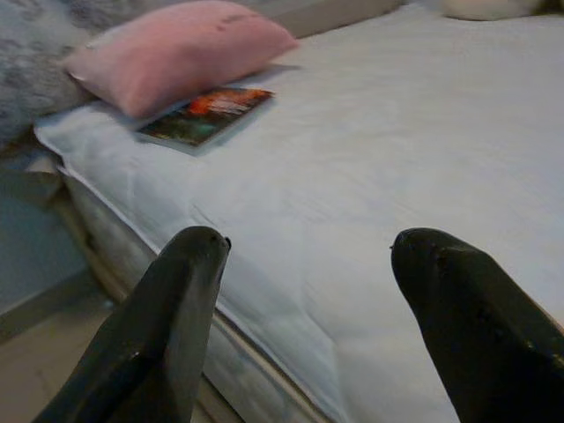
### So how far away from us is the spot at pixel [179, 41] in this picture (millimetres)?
584 mm

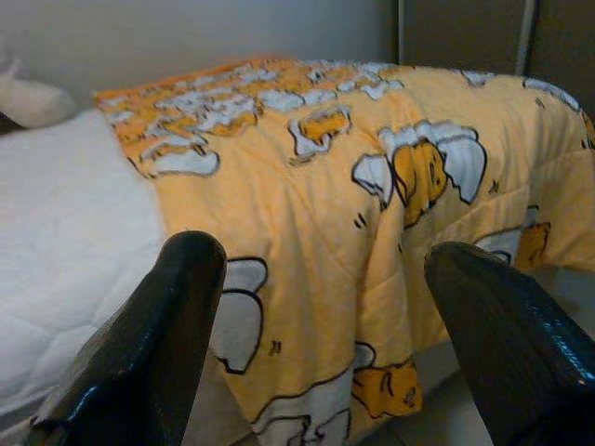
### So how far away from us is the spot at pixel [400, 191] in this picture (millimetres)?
542 mm

